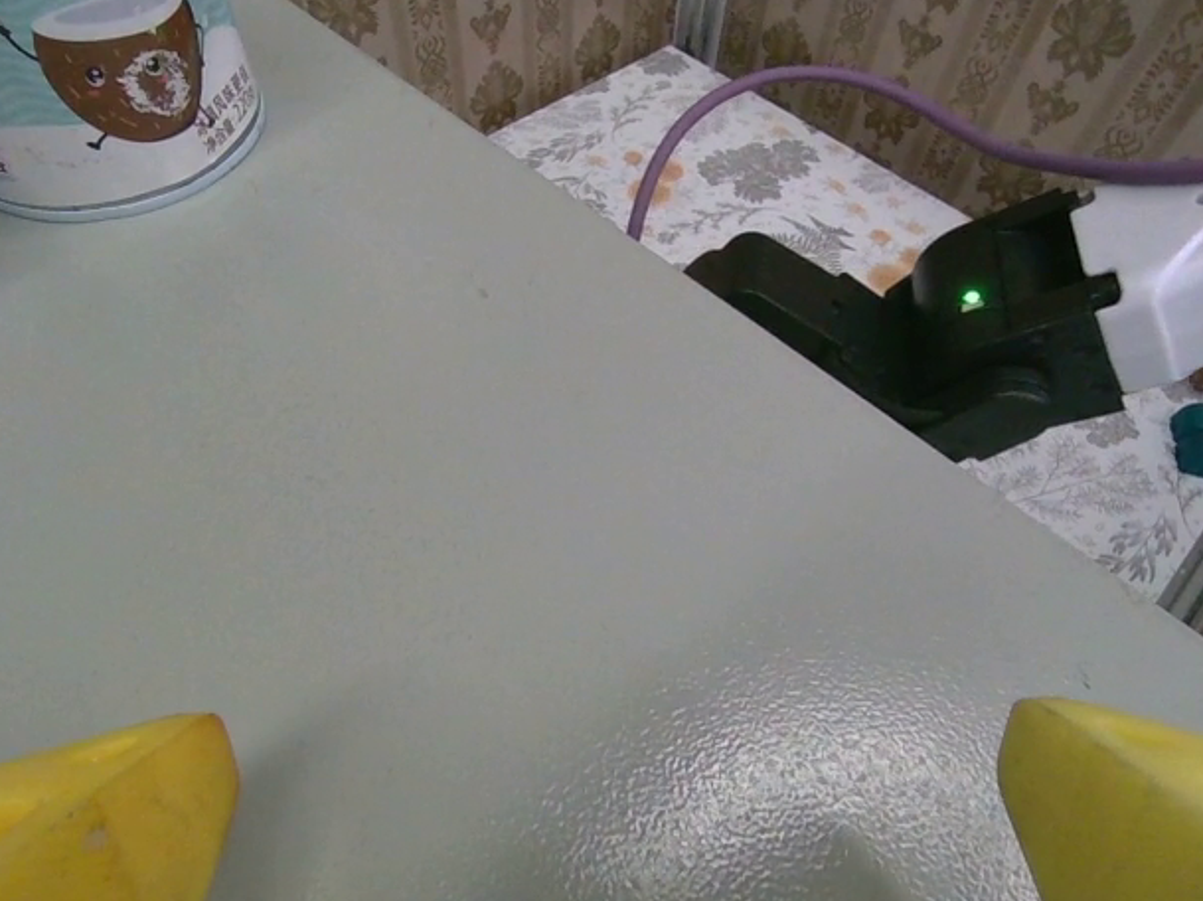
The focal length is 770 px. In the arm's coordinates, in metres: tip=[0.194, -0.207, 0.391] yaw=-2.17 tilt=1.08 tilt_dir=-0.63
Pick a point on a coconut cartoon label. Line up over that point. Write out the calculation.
Coconut cartoon label: pixel (101, 78)
Spot straight below the gripper: (606, 795)
Error right in the picture: about -0.105 m
Error up in the picture: about 0.131 m
Picture right, in the arm's axes = (cos(yaw), sin(yaw)) = (cos(-2.17), sin(-2.17)) = (-0.564, -0.826)
Picture up, in the arm's axes = (-sin(yaw), cos(yaw)) = (0.826, -0.564)
Move = error right * picture right + error up * picture up = -0.105 * (-0.564, -0.826) + 0.131 * (0.826, -0.564) = (0.167, 0.013) m
New position = tip + move = (0.194, -0.207) + (0.167, 0.013) = (0.361, -0.194) m
Distance to move = sqrt(0.167^2 + 0.013^2) = 0.168 m
Lined up before moving (within 0.02 m)? 0.168 >= 0.02, so no
